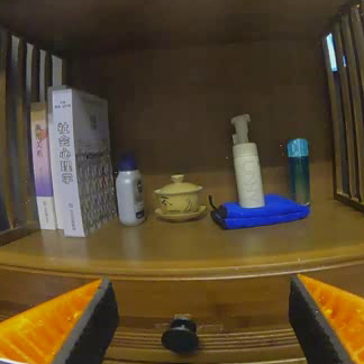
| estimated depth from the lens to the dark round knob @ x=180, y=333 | 34.9 cm |
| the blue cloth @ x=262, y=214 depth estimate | 54.6 cm |
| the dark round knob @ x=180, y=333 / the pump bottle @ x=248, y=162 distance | 36.3 cm |
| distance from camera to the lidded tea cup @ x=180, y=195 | 59.4 cm |
